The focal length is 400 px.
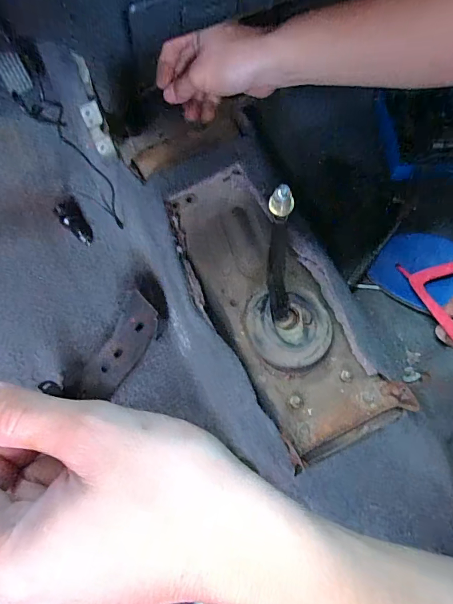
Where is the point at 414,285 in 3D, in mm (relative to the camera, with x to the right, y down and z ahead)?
(275, -24, 579)

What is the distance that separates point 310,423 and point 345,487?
0.229 ft

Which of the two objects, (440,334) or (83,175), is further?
(83,175)

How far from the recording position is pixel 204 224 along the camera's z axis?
20.82 inches

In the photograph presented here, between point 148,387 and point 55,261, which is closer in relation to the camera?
point 148,387

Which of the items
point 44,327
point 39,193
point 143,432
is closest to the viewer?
point 143,432

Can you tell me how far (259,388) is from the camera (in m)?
0.438

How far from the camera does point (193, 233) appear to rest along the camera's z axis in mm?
521

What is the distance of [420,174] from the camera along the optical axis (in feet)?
2.122

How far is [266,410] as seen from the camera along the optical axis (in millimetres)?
425

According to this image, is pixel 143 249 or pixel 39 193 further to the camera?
pixel 39 193

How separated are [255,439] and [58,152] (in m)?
0.543

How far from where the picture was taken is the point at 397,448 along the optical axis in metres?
0.407

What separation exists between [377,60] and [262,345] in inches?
11.53

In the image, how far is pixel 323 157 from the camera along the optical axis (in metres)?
0.638

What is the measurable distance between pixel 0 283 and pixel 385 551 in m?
0.658

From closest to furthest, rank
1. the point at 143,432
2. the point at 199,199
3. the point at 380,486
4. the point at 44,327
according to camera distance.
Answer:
the point at 143,432 < the point at 380,486 < the point at 199,199 < the point at 44,327

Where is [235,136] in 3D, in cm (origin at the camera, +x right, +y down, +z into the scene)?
(1.3, -25.2, 60.7)

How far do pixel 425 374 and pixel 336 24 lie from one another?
1.344 feet

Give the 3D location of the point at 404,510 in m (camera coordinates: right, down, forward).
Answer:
(0.178, 0.208, 0.390)

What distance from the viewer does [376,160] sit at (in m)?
0.640

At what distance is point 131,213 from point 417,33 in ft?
1.329

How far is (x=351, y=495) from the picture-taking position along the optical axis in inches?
15.44
